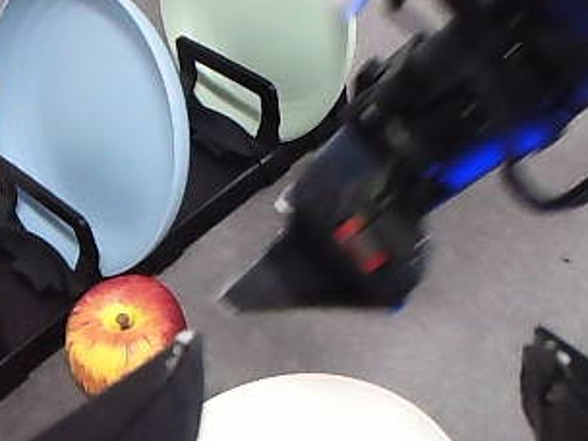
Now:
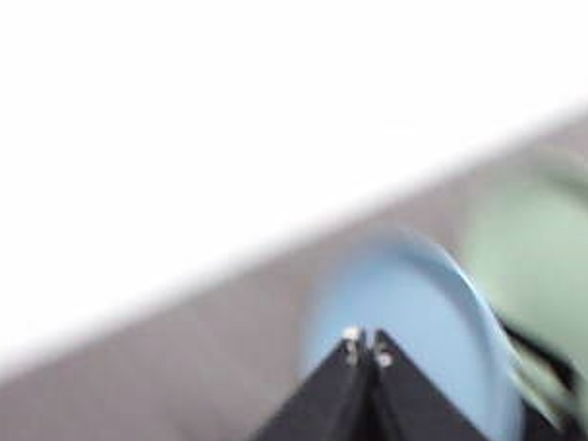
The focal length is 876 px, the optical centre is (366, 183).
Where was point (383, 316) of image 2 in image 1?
[58, 54]
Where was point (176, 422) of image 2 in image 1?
out of view
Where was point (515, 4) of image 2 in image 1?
out of view
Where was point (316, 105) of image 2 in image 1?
out of view
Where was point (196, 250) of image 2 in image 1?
out of view
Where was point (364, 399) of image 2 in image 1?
on the gripper
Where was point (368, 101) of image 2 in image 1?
out of view
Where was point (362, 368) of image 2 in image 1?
on the gripper
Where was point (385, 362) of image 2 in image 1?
on the gripper
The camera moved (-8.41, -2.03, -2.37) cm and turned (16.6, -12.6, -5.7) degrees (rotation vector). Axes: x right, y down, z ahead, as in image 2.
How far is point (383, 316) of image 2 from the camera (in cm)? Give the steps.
In image 1: (58, 54)
Lens distortion: small
Without the rotation = (58, 54) rotated by (-16.6, 12.6, 5.7) degrees = (265, 291)
Parallax in x = 265 − 383 = -118 px
Pixels from centre = 265 − 366 = -101 px
Depth = (focal length × move right − pixels from centre × move ahead) ÷ parallax = (876 × (-8.41) − (-101) × (-2.37)) ÷ (-118) = (-7367.16 − 239.37) ÷ (-118) = -7606.53 ÷ (-118) = 64.5 cm
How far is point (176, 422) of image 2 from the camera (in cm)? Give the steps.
In image 1: out of view, so can't triangulate
Depth by eye ≈ 74.0 cm
